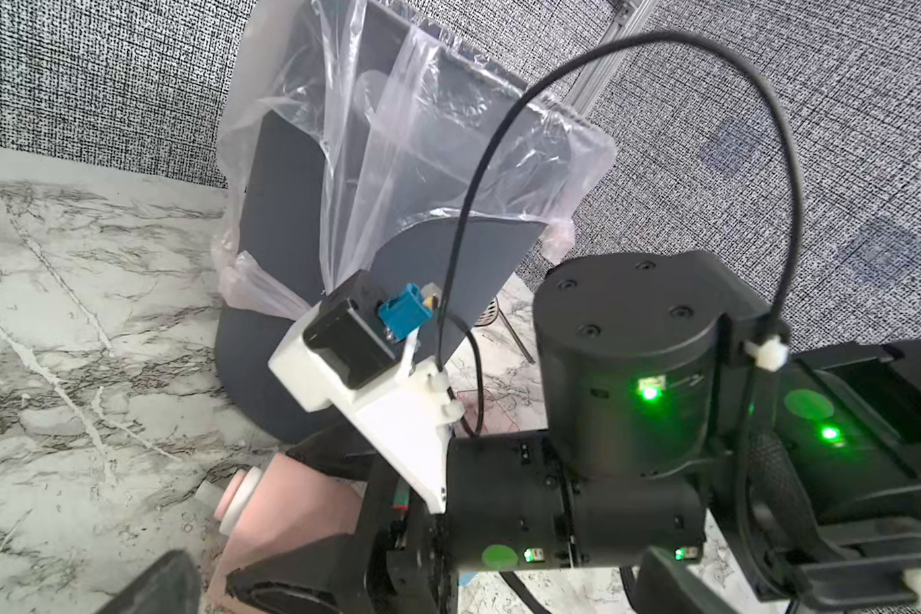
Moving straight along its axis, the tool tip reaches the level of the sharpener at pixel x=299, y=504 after 10.6 centimetres.
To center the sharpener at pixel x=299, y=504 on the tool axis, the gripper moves 5.6 centimetres left and 10.1 centimetres down.
